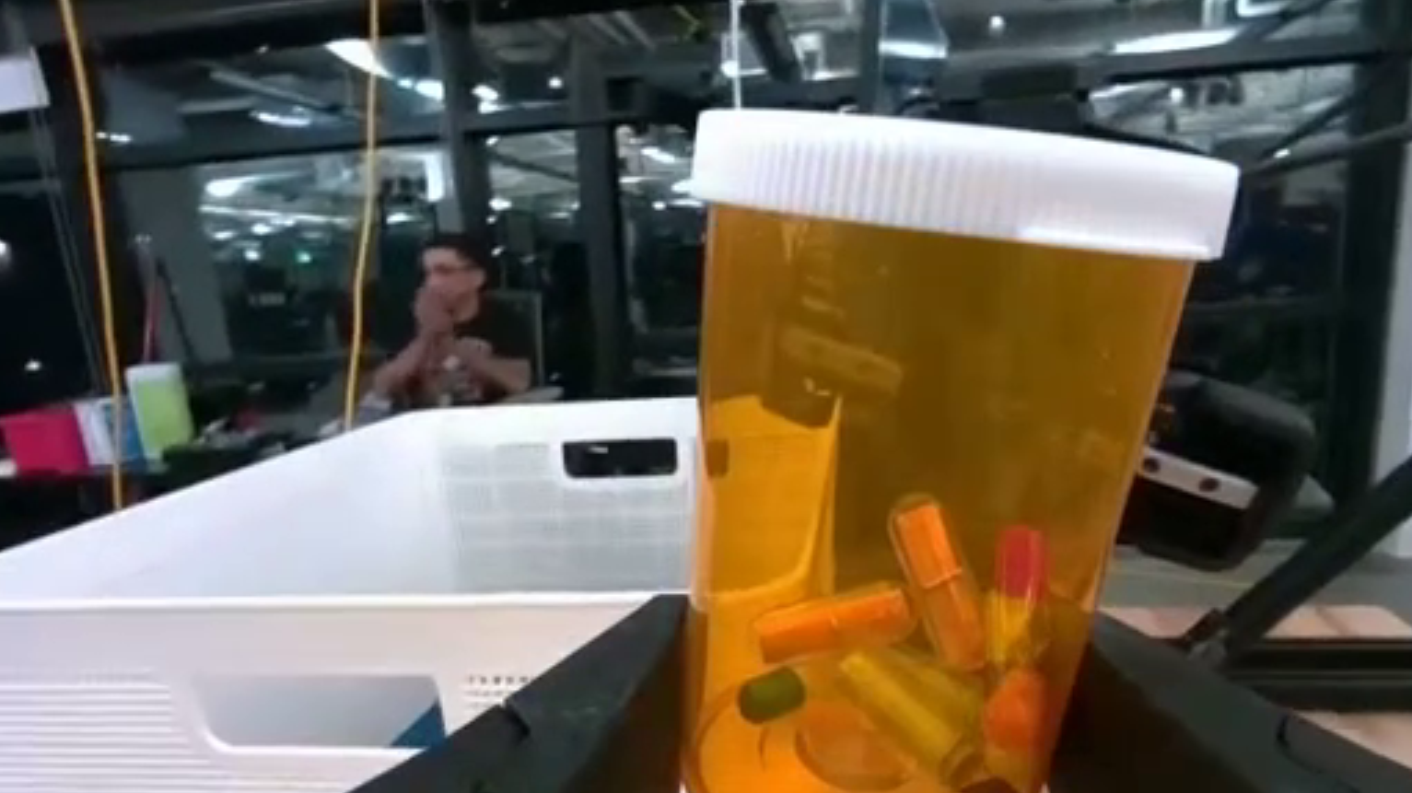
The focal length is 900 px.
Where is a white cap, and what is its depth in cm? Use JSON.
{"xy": [935, 175], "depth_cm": 6.6}
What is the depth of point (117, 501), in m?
1.940
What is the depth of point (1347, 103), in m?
3.098
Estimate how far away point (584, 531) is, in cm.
61.6
